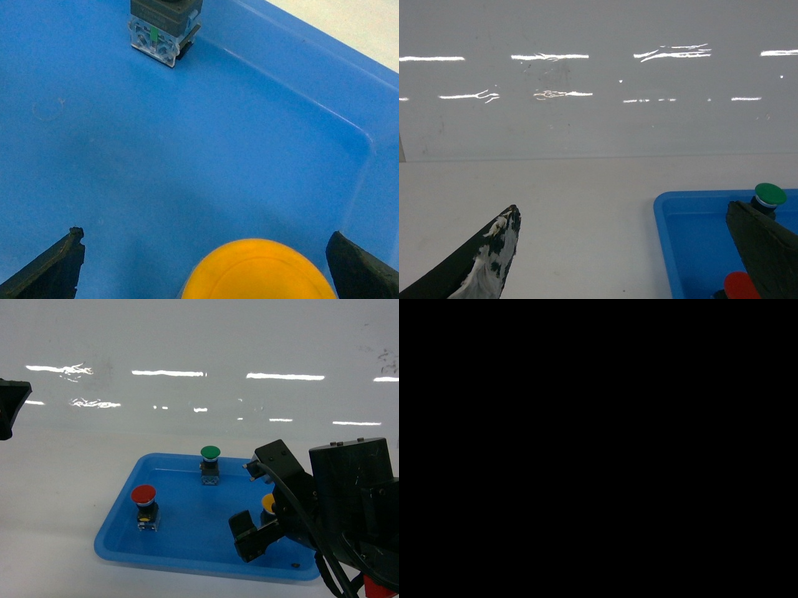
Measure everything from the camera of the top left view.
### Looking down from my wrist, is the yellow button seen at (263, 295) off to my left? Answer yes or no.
No

